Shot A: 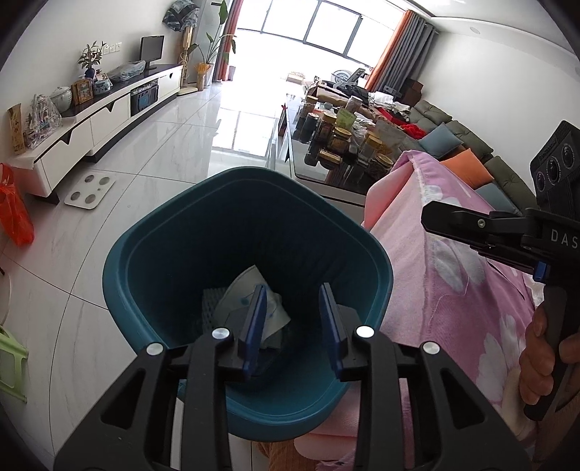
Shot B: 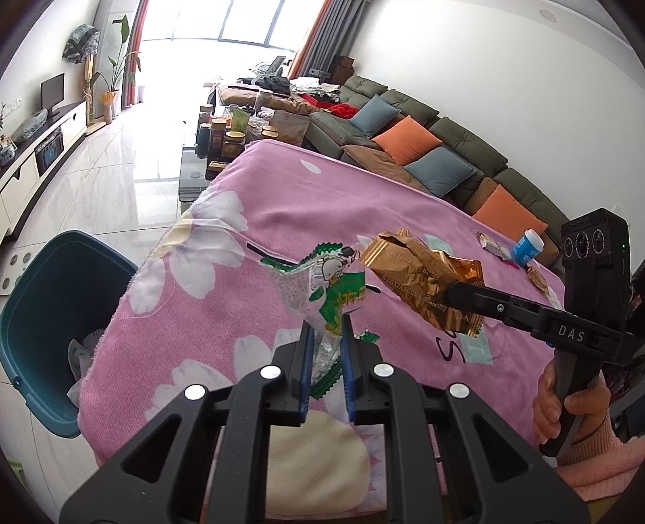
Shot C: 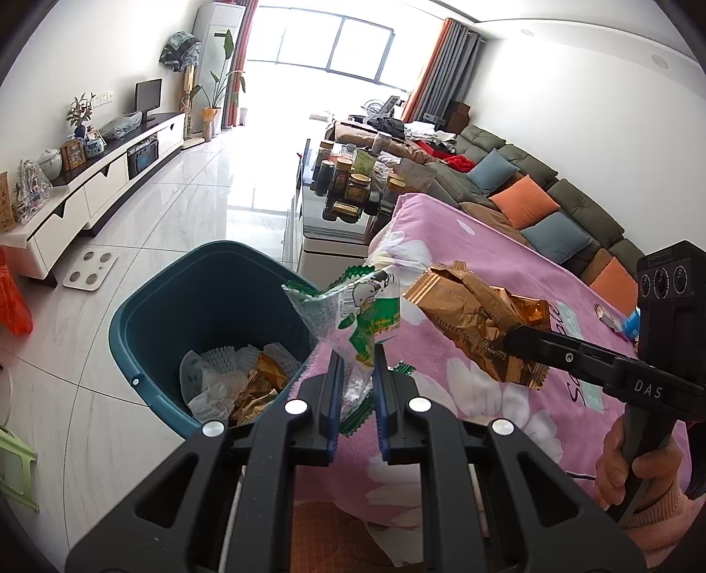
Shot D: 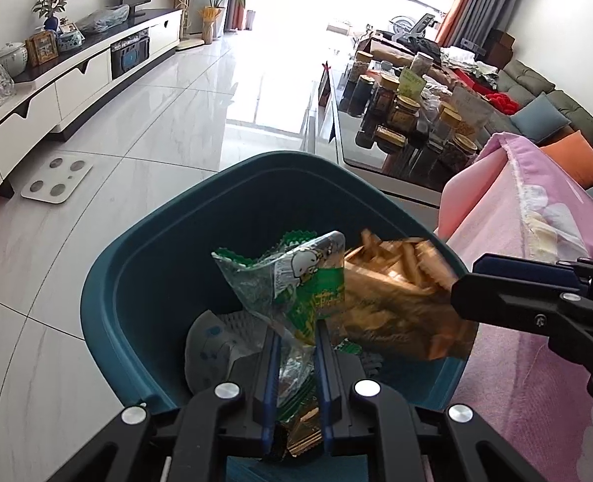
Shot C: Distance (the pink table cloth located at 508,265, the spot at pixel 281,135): 3.4 m
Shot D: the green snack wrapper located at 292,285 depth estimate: 0.1 m
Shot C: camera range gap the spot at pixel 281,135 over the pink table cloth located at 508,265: 2.6 m
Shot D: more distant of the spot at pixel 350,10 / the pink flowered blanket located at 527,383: the spot at pixel 350,10
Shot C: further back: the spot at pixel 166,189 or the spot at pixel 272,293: the spot at pixel 166,189
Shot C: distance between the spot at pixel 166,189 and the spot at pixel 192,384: 1.8 m
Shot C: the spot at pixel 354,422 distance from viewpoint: 0.1 m
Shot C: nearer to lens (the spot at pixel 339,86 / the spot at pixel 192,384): the spot at pixel 192,384
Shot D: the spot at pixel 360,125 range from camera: 0.9 m
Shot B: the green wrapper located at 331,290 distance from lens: 0.1 m
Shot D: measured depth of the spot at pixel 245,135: 1.4 m
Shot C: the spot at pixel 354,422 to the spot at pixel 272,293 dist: 0.2 m
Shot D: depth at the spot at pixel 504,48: 2.1 m
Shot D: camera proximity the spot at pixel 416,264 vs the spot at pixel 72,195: the spot at pixel 416,264
